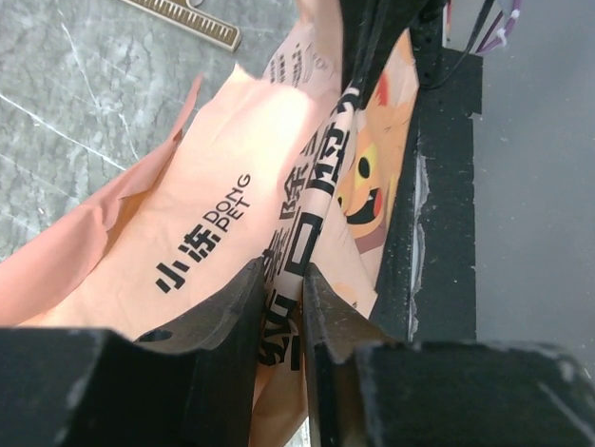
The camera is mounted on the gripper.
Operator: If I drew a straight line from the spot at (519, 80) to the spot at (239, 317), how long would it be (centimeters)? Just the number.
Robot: 39.4
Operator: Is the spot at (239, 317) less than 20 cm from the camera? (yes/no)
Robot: yes
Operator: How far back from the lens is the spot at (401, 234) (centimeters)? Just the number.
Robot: 30.7
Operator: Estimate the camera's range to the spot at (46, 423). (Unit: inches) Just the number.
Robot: 1.2
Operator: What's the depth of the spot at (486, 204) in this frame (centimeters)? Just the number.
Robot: 32.2
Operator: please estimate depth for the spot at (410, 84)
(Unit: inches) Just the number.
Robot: 8.1
